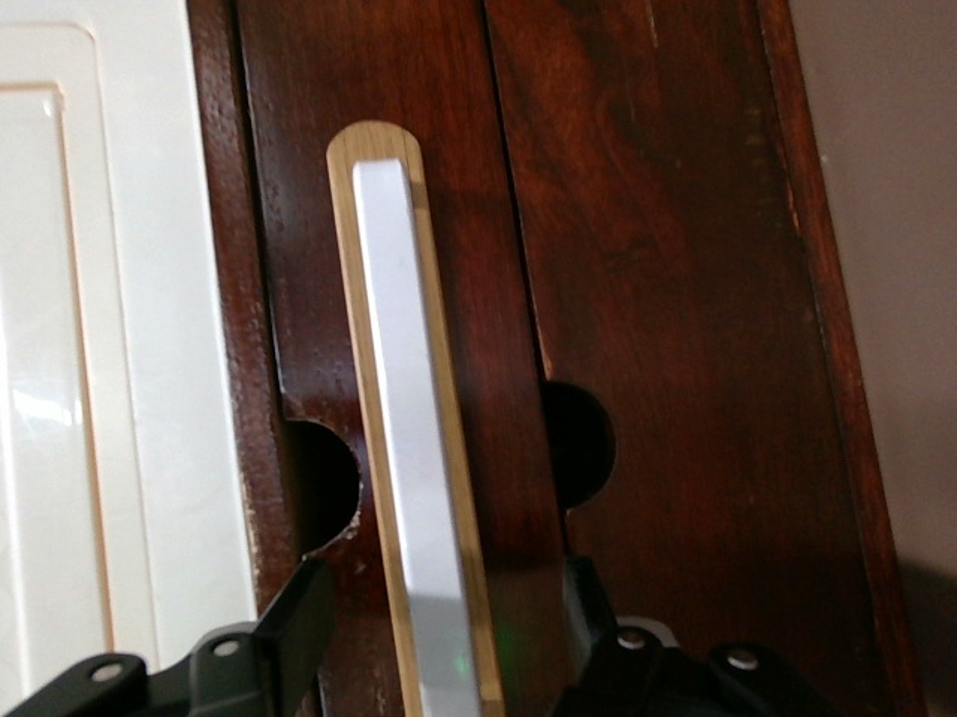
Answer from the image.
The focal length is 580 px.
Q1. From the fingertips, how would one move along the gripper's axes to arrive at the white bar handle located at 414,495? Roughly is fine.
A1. 0 inches to the left; 1 inch up; 1 inch back

